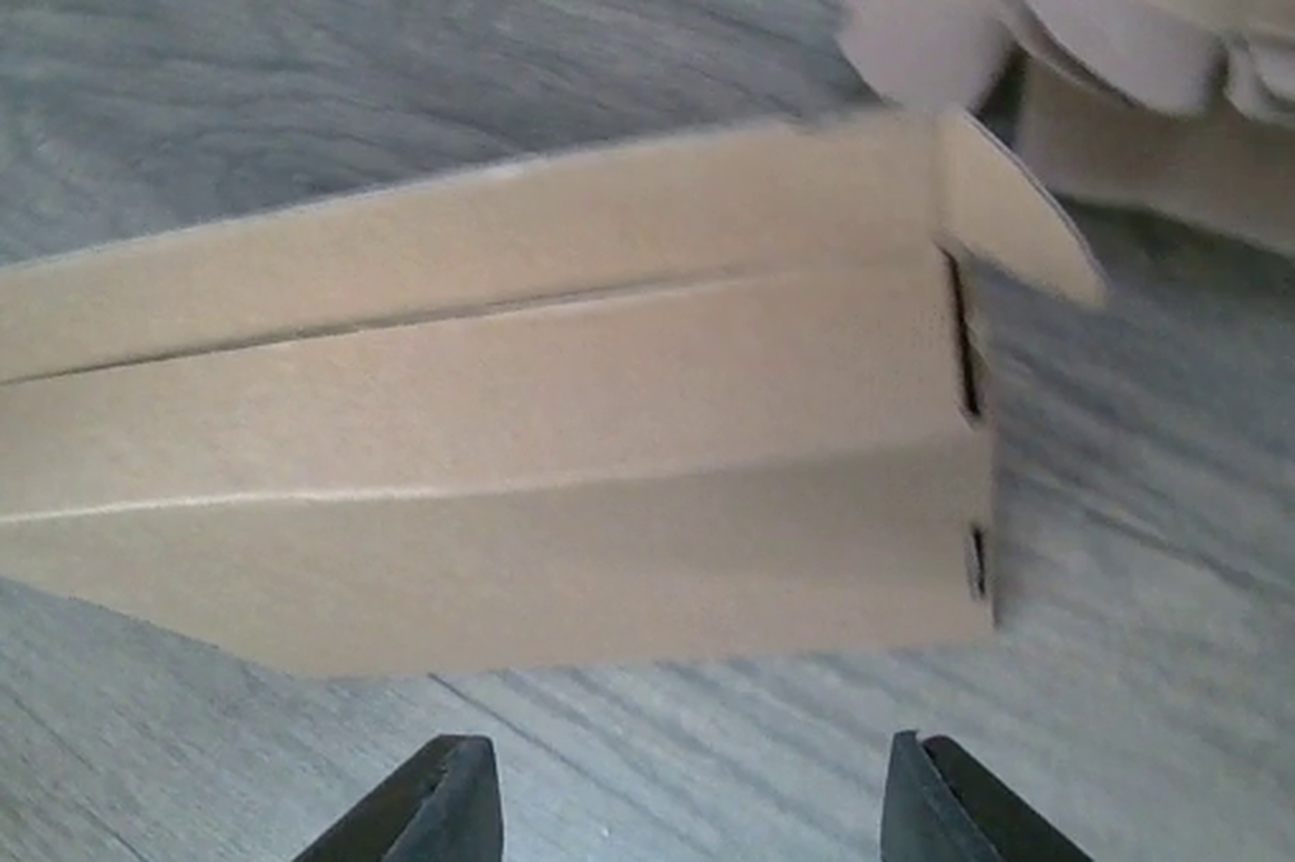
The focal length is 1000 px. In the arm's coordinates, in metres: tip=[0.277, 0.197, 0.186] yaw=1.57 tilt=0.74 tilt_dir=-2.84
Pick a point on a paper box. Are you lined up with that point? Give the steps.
Paper box: pixel (637, 400)
Spot straight below the gripper: (863, 737)
Gap right in the image ≈ -0.019 m
Gap up in the image ≈ 0.052 m
Image right, in the arm's axes = (cos(yaw), sin(yaw)) = (cos(1.57), sin(1.57)) = (0.001, 1.000)
Image up, in the arm's axes = (-sin(yaw), cos(yaw)) = (-1.000, 0.001)
Move = gap right * image right + gap up * image up = -0.019 * (0.001, 1.000) + 0.052 * (-1.000, 0.001) = (-0.052, -0.019) m
Target = tip + move = (0.277, 0.197) + (-0.052, -0.019) = (0.225, 0.178) m
Distance to move = sqrt((-0.052)^2 + (-0.019)^2) = 0.055 m
Lined up (within 0.02 m)? 0.055 >= 0.02, so no
